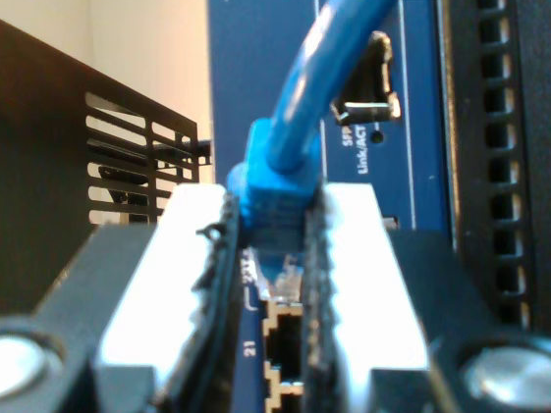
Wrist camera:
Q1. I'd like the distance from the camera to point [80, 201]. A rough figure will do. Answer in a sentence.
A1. It's roughly 35 cm from the lens.

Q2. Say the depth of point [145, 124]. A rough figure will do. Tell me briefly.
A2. Roughly 46 cm.

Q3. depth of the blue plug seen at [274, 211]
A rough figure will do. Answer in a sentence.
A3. The blue plug seen at [274, 211] sits about 9 cm away.

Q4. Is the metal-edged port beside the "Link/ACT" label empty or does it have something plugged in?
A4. The port beside the "Link/ACT" label is empty.

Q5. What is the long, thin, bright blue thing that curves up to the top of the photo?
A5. A network cable

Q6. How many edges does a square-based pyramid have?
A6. A square-based pyramid has eight edges.

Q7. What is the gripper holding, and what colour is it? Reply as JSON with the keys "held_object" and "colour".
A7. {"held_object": "cable plug", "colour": "blue"}

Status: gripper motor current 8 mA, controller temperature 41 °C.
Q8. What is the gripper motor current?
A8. The gripper motor current is 8 mA.

